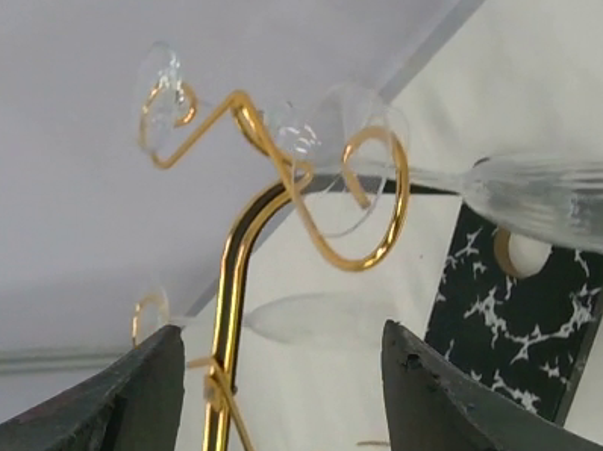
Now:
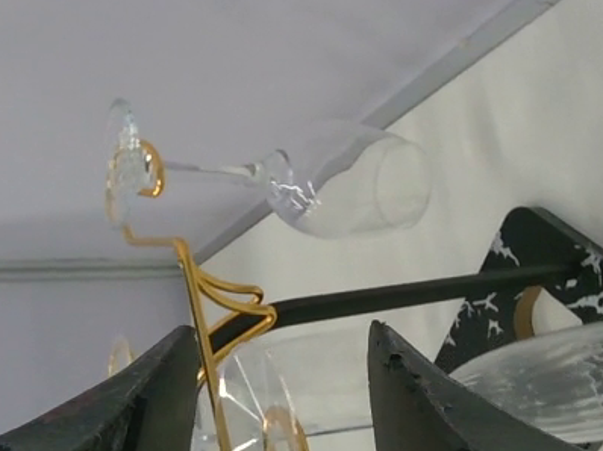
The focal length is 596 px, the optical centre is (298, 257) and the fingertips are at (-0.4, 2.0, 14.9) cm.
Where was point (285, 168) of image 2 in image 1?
[291, 116]
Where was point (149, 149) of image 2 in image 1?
[182, 89]
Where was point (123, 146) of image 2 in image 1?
[162, 84]
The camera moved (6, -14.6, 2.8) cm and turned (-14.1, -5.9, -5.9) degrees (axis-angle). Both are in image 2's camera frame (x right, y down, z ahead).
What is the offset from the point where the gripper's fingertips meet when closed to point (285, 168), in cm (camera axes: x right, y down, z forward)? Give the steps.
Same point in image 1: (291, 116)
Lens distortion: small
Without the rotation = (291, 116) rotated by (14.1, 5.9, 5.9) degrees = (379, -50)
Disparity in y = -50 - 168 = -218 px
Pixels from centre = -50 - 257 = -307 px
Depth = (focal length * move down - pixels from centre * move ahead) / disparity = (596 * (-14.6) - (-307) * 2.8) / (-218) = (-8701.6 - (-859.6)) / (-218) = -7842 / (-218) = 36.0 cm
Right of the camera = (x - centre x) * depth / focal length = (285 - 298) * 36.0 / 596 = -0.8 cm
Down from the camera = (y - centre y) * depth / focal length = (168 - 257) * 36.0 / 596 = -5.4 cm
Offset = (right, down, depth) - fingertips = (-0.8, -5.4, 36.0) - (-0.4, 2.0, 14.9) = (-0.4, -7.4, 21.1) cm
Would the fingertips close on that exact spot? no
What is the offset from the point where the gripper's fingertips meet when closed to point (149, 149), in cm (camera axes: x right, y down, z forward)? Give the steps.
Same point in image 1: (182, 89)
Lens distortion: small
Without the rotation = (182, 89) rotated by (14.1, 5.9, 5.9) degrees = (263, -90)
Disparity in y = -90 - 149 = -239 px
Pixels from centre = -90 - 257 = -347 px
Depth = (focal length * move down - pixels from centre * move ahead) / disparity = (596 * (-14.6) - (-347) * 2.8) / (-239) = (-8701.6 - (-971.6)) / (-239) = -7730 / (-239) = 32.3 cm
Right of the camera = (x - centre x) * depth / focal length = (149 - 298) * 32.3 / 596 = -8.1 cm
Down from the camera = (y - centre y) * depth / focal length = (149 - 257) * 32.3 / 596 = -5.9 cm
Offset = (right, down, depth) - fingertips = (-8.1, -5.9, 32.3) - (-0.4, 2.0, 14.9) = (-7.7, -7.9, 17.4) cm
Would the fingertips close on that exact spot? no
